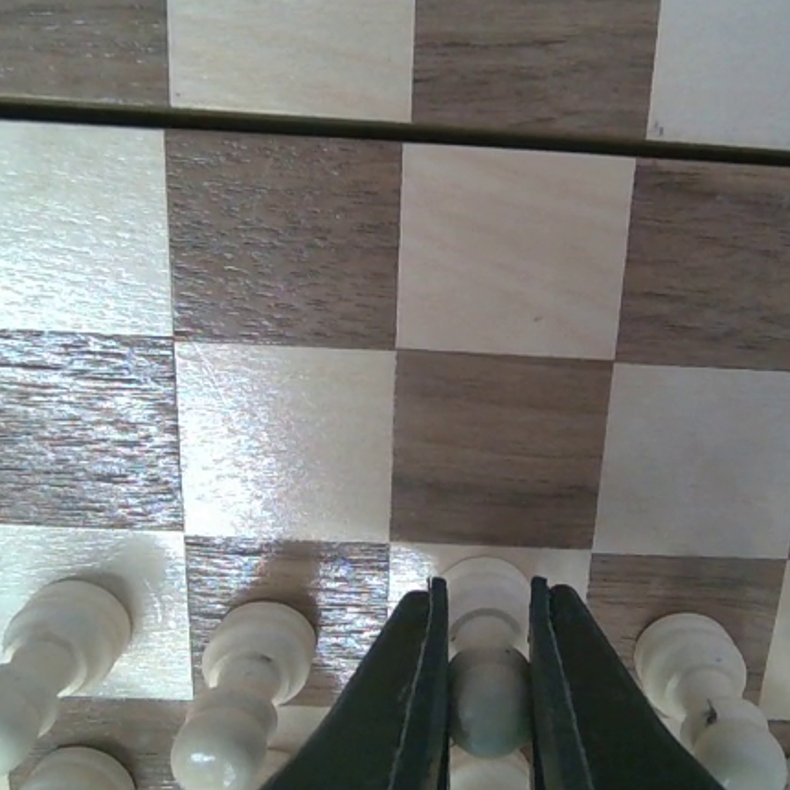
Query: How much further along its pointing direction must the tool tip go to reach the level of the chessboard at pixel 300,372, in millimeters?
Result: 19mm more.
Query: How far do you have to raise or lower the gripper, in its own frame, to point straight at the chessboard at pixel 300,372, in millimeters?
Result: It's 28mm up in the gripper's frame.
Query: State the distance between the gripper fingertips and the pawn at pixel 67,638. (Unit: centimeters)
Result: approx 5.9cm
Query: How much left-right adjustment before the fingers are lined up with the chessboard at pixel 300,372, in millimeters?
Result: For the chessboard at pixel 300,372: 26mm left.
